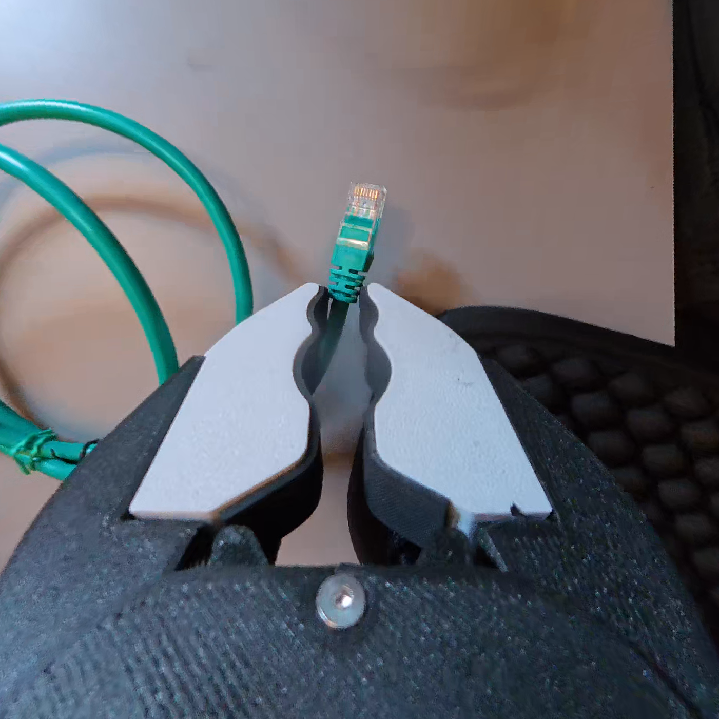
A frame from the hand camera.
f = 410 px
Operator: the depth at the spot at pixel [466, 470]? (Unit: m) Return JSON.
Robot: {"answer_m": 0.073}
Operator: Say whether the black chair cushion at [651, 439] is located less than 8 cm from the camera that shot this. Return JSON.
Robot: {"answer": false}
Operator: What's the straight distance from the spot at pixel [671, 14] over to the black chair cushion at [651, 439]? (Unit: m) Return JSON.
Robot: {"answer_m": 0.162}
